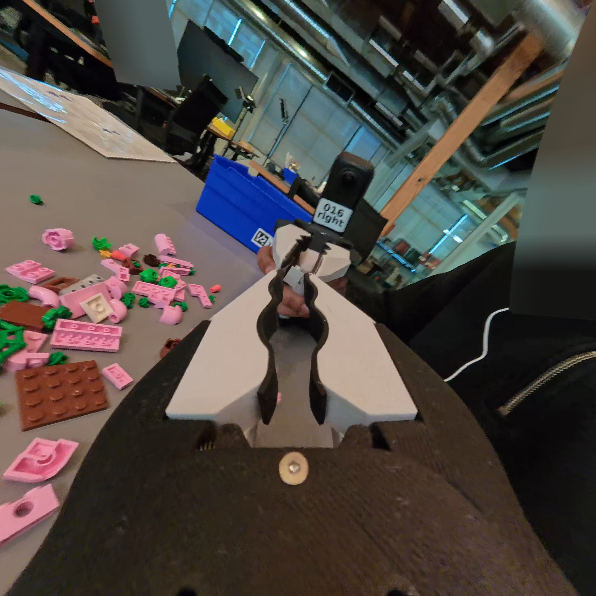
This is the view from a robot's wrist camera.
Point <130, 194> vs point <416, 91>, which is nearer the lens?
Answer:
point <130, 194>
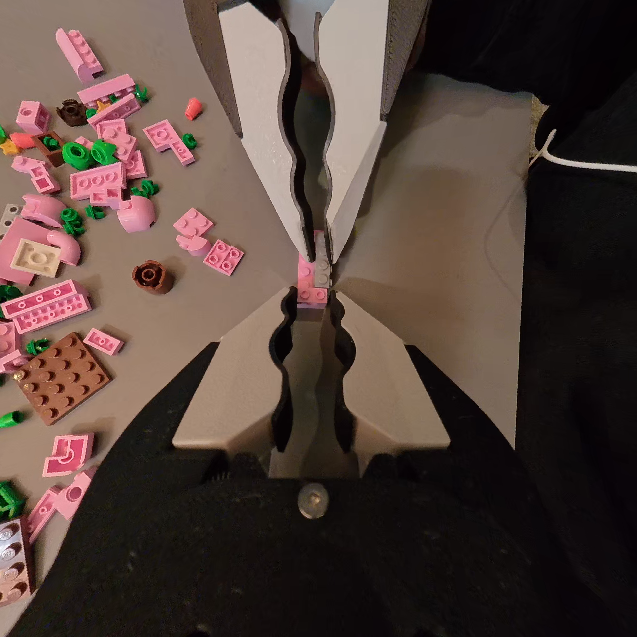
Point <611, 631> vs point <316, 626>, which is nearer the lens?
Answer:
point <316, 626>
